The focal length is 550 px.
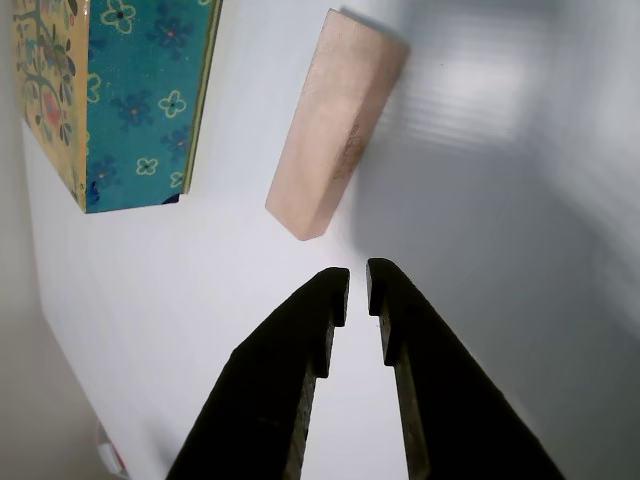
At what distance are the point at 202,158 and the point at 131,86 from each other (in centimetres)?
5.8

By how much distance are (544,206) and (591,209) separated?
1.3 centimetres

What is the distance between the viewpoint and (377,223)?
0.559 ft

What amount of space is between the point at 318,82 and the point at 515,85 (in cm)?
6.2

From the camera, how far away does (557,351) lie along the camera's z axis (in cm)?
13.5

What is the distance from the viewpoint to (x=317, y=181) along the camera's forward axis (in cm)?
17.2

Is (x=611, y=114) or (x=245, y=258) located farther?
(x=245, y=258)

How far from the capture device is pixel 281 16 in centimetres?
18.1

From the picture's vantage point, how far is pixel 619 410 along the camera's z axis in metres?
0.12

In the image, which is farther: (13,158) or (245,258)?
(13,158)

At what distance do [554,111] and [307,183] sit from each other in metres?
0.08

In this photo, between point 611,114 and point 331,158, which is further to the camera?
point 331,158

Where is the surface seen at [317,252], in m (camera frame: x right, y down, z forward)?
(-0.015, 0.006, 0.191)

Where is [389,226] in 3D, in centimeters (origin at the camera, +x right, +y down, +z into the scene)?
(0.9, -0.3, 16.7)

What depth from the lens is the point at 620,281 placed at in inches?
4.72

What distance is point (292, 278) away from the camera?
204 mm

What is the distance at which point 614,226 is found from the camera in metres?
0.12

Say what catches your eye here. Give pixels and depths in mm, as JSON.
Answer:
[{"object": "block", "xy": [334, 119], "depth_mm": 161}]
